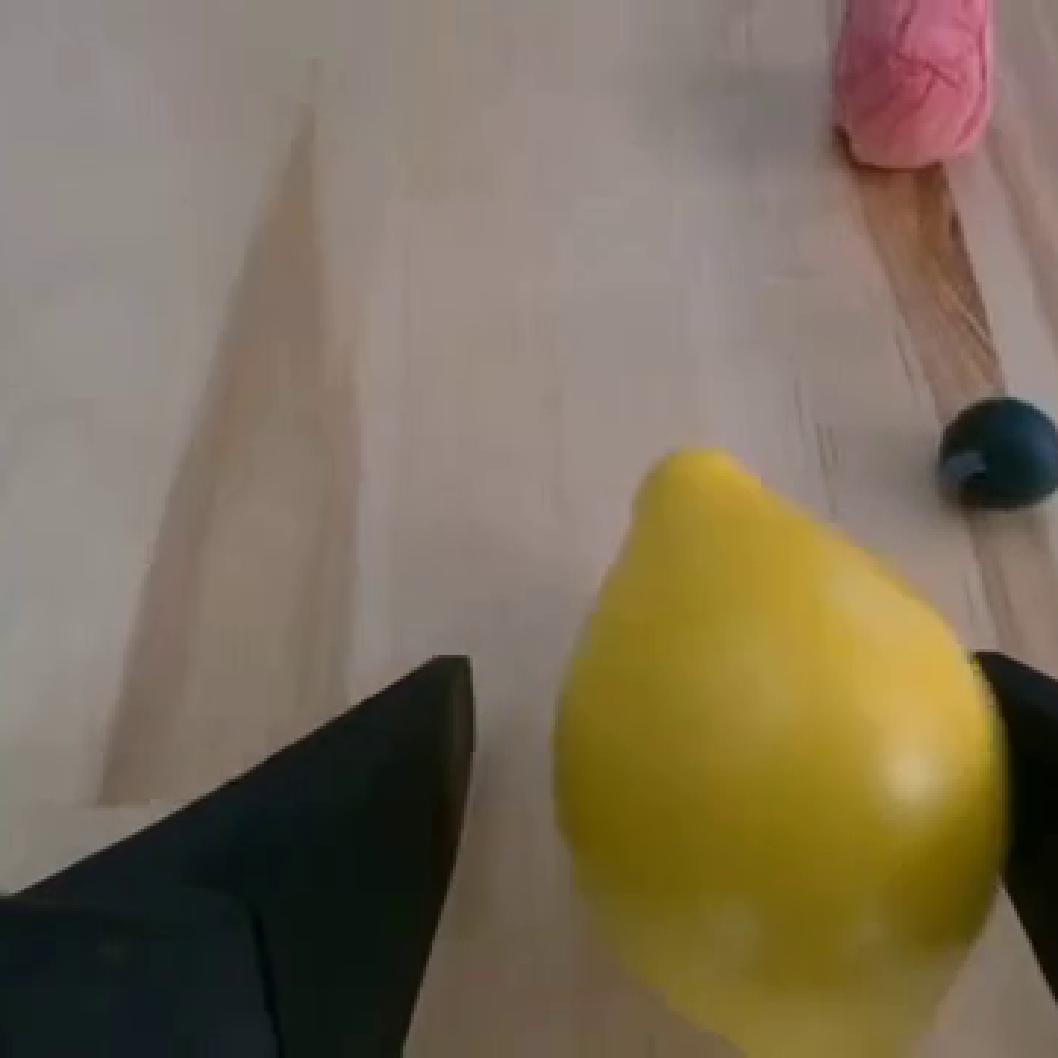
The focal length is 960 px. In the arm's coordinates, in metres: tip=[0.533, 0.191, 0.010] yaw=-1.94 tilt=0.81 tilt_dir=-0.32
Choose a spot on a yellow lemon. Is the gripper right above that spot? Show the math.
Yellow lemon: at (771, 780)
Going straight down, the gripper lands at: (732, 696)
Error right in the picture ≈ 0.001 m
Error up in the picture ≈ -0.017 m
Picture right, in the arm's axes = (cos(yaw), sin(yaw)) = (cos(-1.94), sin(-1.94)) = (-0.361, -0.933)
Picture up, in the arm's axes = (-sin(yaw), cos(yaw)) = (0.933, -0.361)
Move = error right * picture right + error up * picture up = 0.001 * (-0.361, -0.933) + (-0.017) * (0.933, -0.361) = (-0.016, 0.005) m
New position = tip + move = (0.533, 0.191) + (-0.016, 0.005) = (0.517, 0.196) m
Distance to move = sqrt((-0.016)^2 + 0.005^2) = 0.017 m
Lined up (within 0.02 m)? 0.017 < 0.02, so yes
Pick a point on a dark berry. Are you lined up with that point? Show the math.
Dark berry: at (1003, 454)
Going straight down, the gripper lands at: (732, 696)
Error right in the picture ≈ 0.036 m
Error up in the picture ≈ 0.032 m
Picture right, in the arm's axes = (cos(yaw), sin(yaw)) = (cos(-1.94), sin(-1.94)) = (-0.361, -0.933)
Picture up, in the arm's axes = (-sin(yaw), cos(yaw)) = (0.933, -0.361)
Move = error right * picture right + error up * picture up = 0.036 * (-0.361, -0.933) + 0.032 * (0.933, -0.361) = (0.017, -0.045) m
New position = tip + move = (0.533, 0.191) + (0.017, -0.045) = (0.550, 0.146) m
Distance to move = sqrt(0.017^2 + (-0.045)^2) = 0.048 m
Lined up (within 0.02 m)? 0.048 >= 0.02, so no
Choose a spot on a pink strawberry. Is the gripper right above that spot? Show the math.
Pink strawberry: at (915, 74)
Going straight down, the gripper lands at: (732, 696)
Error right in the picture ≈ 0.030 m
Error up in the picture ≈ 0.091 m
Picture right, in the arm's axes = (cos(yaw), sin(yaw)) = (cos(-1.94), sin(-1.94)) = (-0.361, -0.933)
Picture up, in the arm's axes = (-sin(yaw), cos(yaw)) = (0.933, -0.361)
Move = error right * picture right + error up * picture up = 0.030 * (-0.361, -0.933) + 0.091 * (0.933, -0.361) = (0.074, -0.061) m
New position = tip + move = (0.533, 0.191) + (0.074, -0.061) = (0.607, 0.130) m
Distance to move = sqrt(0.074^2 + (-0.061)^2) = 0.096 m
Lined up (within 0.02 m)? 0.096 >= 0.02, so no
